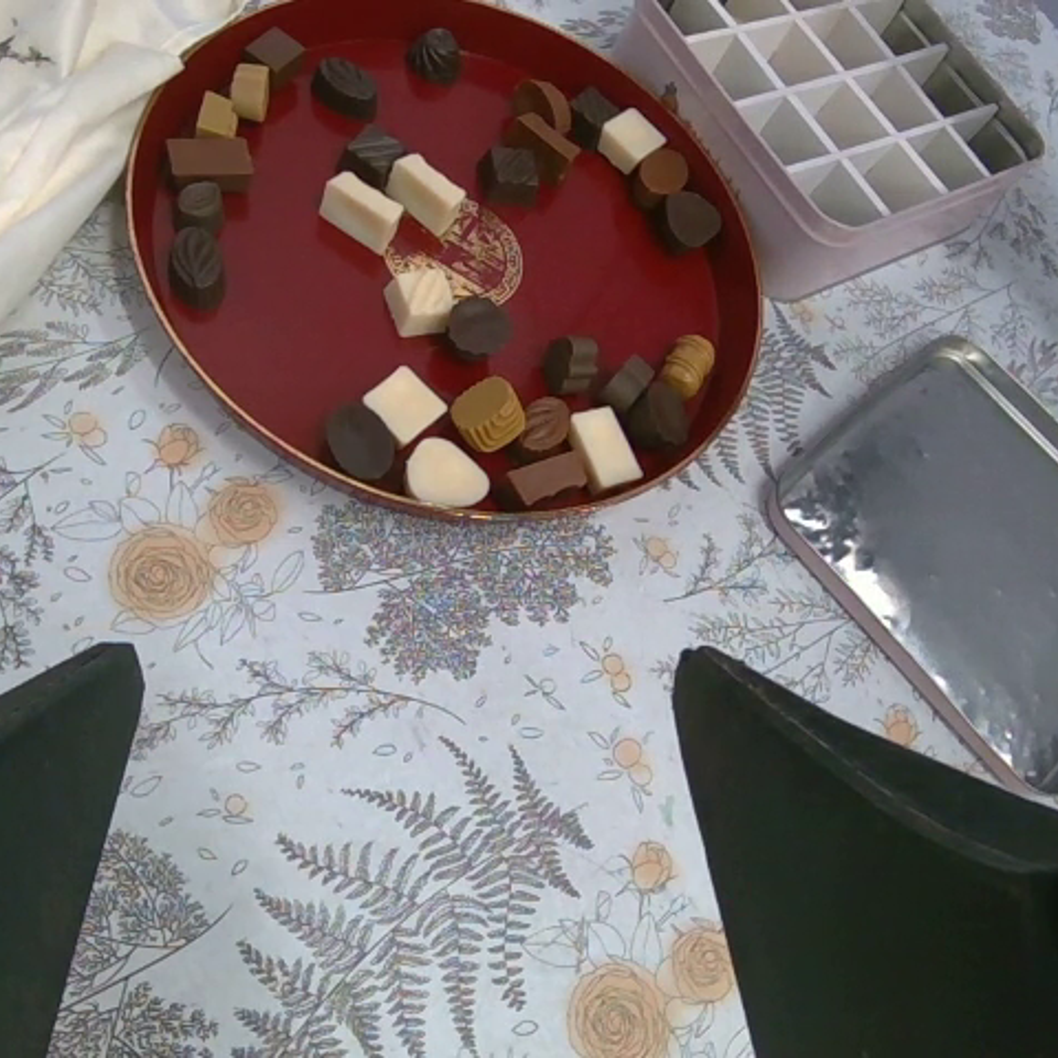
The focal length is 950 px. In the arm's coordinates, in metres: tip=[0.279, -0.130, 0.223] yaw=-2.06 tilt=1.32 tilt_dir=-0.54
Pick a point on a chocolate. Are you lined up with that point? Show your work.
Chocolate: pixel (404, 406)
Where the gripper would land if lowered straight down: (282, 843)
Gap right in the picture: about 0.037 m
Gap up in the picture: about 0.174 m
Picture right, in the arm's axes = (cos(yaw), sin(yaw)) = (cos(-2.06), sin(-2.06)) = (-0.470, -0.883)
Picture up, in the arm's axes = (-sin(yaw), cos(yaw)) = (0.883, -0.470)
Move = gap right * picture right + gap up * picture up = 0.037 * (-0.470, -0.883) + 0.174 * (0.883, -0.470) = (0.136, -0.114) m
New position = tip + move = (0.279, -0.130) + (0.136, -0.114) = (0.415, -0.244) m
Length of the move = sqrt(0.136^2 + (-0.114)^2) = 0.177 m
Lined up (within 0.02 m)? 0.177 >= 0.02, so no
